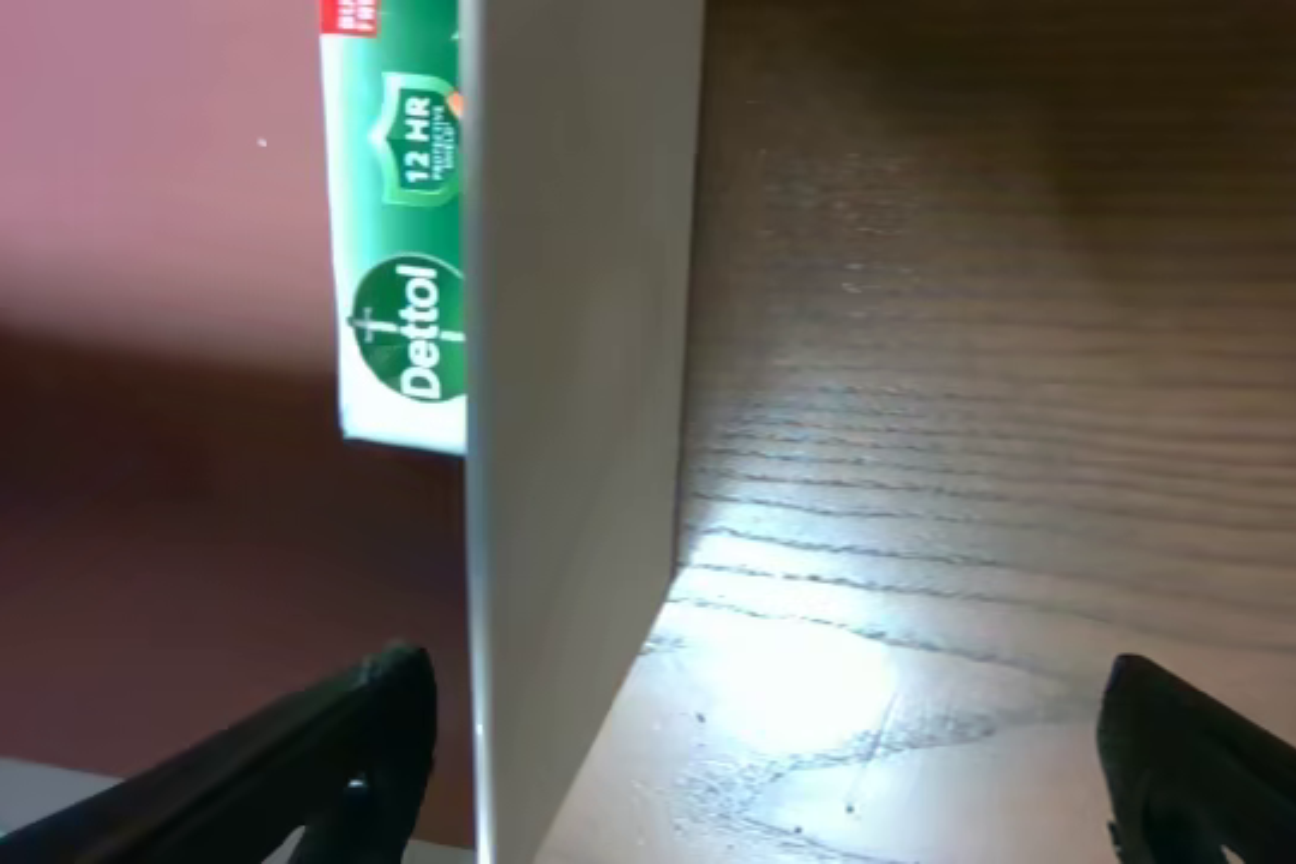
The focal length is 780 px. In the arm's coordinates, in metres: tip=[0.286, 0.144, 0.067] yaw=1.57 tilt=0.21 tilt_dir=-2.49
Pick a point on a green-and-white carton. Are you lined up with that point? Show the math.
Green-and-white carton: at (390, 37)
Going straight down, the gripper lands at: (807, 491)
Offset right in the image ≈ -0.061 m
Offset up in the image ≈ 0.084 m
Image right, in the arm's axes = (cos(yaw), sin(yaw)) = (cos(1.57), sin(1.57)) = (0.001, 1.000)
Image up, in the arm's axes = (-sin(yaw), cos(yaw)) = (-1.000, 0.001)
Move = offset right × image right + offset up × image up = -0.061 × (0.001, 1.000) + 0.084 × (-1.000, 0.001) = (-0.084, -0.061) m
Goal = tip + move = (0.286, 0.144) + (-0.084, -0.061) = (0.202, 0.083) m
Length of the move = √((-0.084)² + (-0.061)²) = 0.104 m
Lined up (within 0.02 m)? 0.104 ≥ 0.02, so no
